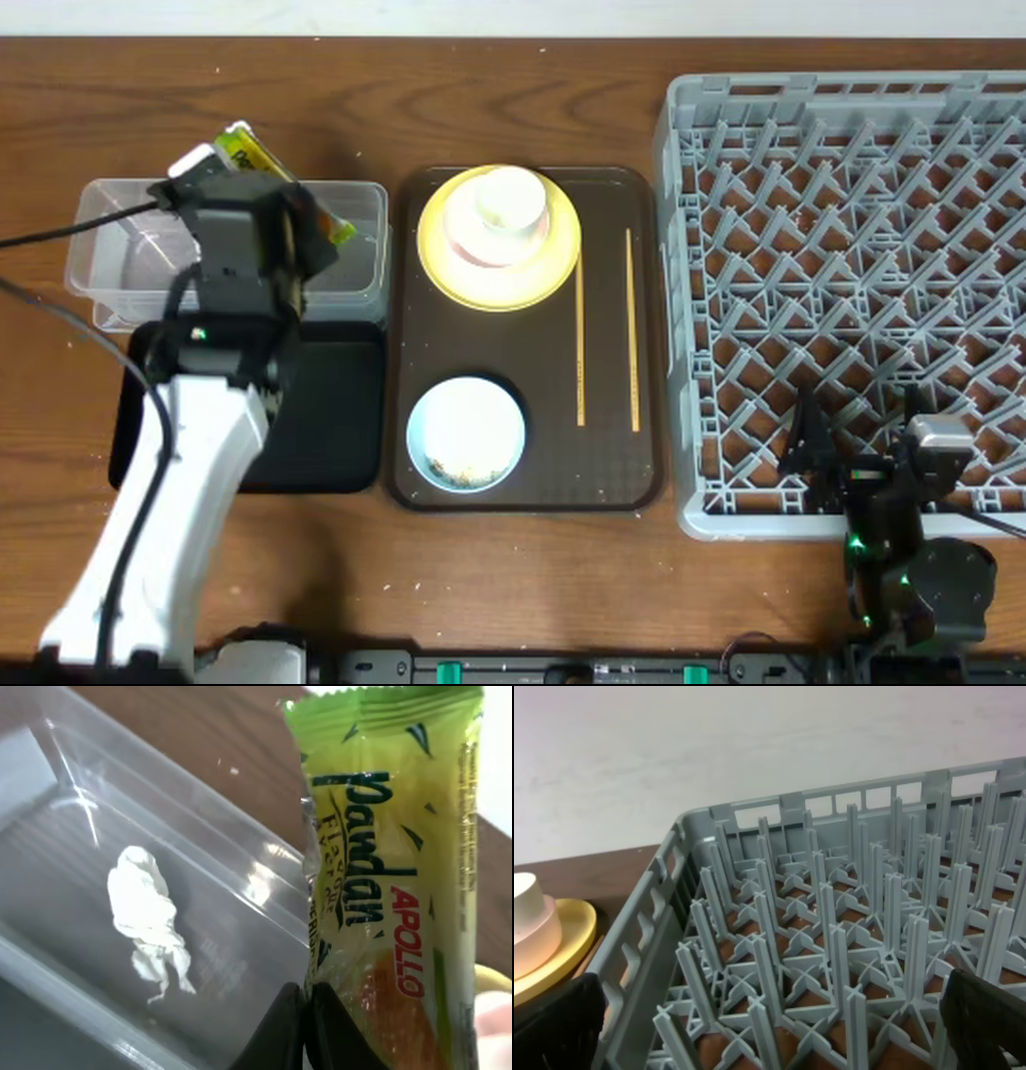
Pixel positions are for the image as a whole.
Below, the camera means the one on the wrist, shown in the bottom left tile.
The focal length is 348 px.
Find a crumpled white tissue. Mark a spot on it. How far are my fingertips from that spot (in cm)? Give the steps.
Where the fingertips would meet: pixel (299, 1001), depth ≈ 9.5 cm
Crumpled white tissue: pixel (147, 921), depth ≈ 24.1 cm
Ahead = object depth − fingertip depth = 24.1 − 9.5 = 14.6 cm
Right of the fingertips ≈ -10.7 cm
Down from the fingertips ≈ -0.4 cm
Straight-line distance = √(ahead² + right² + down²) = √(14.6² + (-10.7)² + (-0.4)²) = 18.1 cm
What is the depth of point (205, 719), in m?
0.367
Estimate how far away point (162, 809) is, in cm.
26.3
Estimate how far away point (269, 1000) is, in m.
0.271
